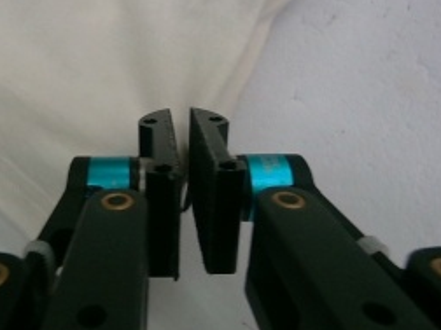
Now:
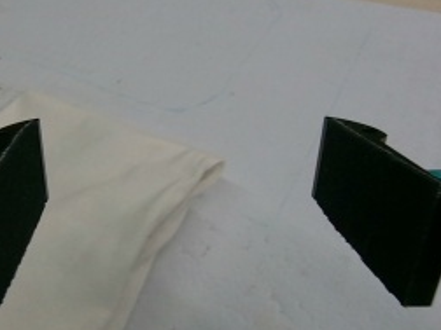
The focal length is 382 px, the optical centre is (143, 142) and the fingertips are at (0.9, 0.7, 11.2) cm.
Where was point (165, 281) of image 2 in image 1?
[284, 50]
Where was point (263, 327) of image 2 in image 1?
[406, 89]
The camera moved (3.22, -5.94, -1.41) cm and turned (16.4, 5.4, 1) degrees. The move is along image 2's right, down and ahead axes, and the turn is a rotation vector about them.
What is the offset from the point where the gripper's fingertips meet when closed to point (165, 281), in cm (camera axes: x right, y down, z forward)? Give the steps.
Same point in image 1: (284, 50)
Lens distortion: small
Without the rotation = (284, 50) rotated by (-16.4, -5.4, -1) degrees = (240, 160)
Disparity in y = 160 - 281 = -121 px
Pixels from centre = 160 - 142 = 18 px
Depth = (focal length * move down - pixels from centre * move ahead) / disparity = (382 * (-5.94) - 18 * (-1.41)) / (-121) = (-2269.08 - (-25.38)) / (-121) = -2243.7 / (-121) = 18.5 cm
Right of the camera = (x - centre x) * depth / focal length = (165 - 143) * 18.5 / 382 = 1.1 cm
Down from the camera = (y - centre y) * depth / focal length = (281 - 142) * 18.5 / 382 = 6.7 cm
Offset = (right, down, depth) - fingertips = (1.1, 6.7, 18.5) - (0.9, 0.7, 11.2) = (0.2, 6.0, 7.3) cm
Between the fingers? no
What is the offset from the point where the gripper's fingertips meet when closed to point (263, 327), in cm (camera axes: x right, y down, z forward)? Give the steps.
Same point in image 1: (406, 89)
Lens distortion: small
Without the rotation = (406, 89) rotated by (-16.4, -5.4, -1) degrees = (356, 195)
Disparity in y = 195 - 327 = -132 px
Pixels from centre = 195 - 142 = 53 px
Depth = (focal length * move down - pixels from centre * move ahead) / disparity = (382 * (-5.94) - 53 * (-1.41)) / (-132) = (-2269.08 - (-74.73)) / (-132) = -2194.35 / (-132) = 16.6 cm
Right of the camera = (x - centre x) * depth / focal length = (263 - 143) * 16.6 / 382 = 5.2 cm
Down from the camera = (y - centre y) * depth / focal length = (327 - 142) * 16.6 / 382 = 8.0 cm
Offset = (right, down, depth) - fingertips = (5.2, 8.0, 16.6) - (0.9, 0.7, 11.2) = (4.3, 7.3, 5.4) cm
Between the fingers? no
